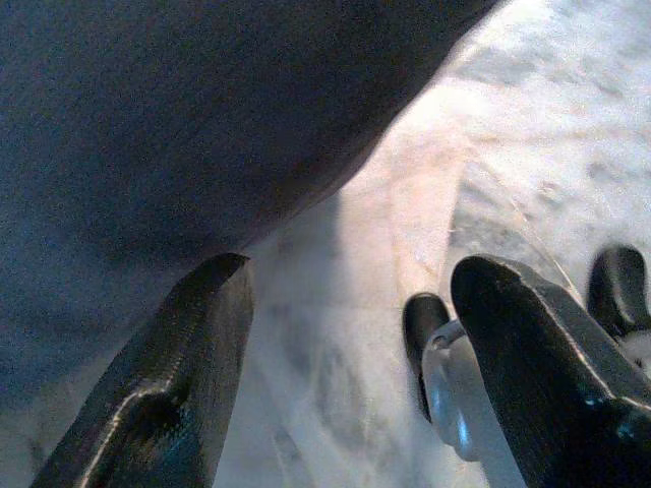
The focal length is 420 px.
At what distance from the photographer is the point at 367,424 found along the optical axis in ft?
2.042

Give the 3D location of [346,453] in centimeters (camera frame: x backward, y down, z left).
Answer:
(-62.6, 32.2, -2.7)

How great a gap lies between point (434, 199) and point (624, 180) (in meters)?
0.273

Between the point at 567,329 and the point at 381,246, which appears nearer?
the point at 567,329

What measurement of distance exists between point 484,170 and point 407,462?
17.76 inches

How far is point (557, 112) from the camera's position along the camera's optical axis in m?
0.605

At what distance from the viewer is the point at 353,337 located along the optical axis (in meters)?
0.626

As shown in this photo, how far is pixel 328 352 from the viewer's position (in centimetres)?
63.0

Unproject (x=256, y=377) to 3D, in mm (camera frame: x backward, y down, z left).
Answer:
(-641, 210, 111)

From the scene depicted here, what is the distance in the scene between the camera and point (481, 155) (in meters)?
0.614

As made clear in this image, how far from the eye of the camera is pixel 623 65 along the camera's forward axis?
23.48 inches

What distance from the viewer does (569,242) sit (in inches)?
23.86

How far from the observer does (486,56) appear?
2.010 feet

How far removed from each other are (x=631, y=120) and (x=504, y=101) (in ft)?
0.598

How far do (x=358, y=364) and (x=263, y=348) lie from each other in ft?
0.484

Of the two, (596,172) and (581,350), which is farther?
(596,172)

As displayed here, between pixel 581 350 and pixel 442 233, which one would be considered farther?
pixel 442 233

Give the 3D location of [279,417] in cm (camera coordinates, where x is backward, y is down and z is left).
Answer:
(-63.8, 27.0, 7.6)

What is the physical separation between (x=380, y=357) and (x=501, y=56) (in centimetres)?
48.4

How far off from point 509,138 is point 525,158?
3.7cm

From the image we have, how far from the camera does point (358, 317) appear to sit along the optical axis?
62.6 cm
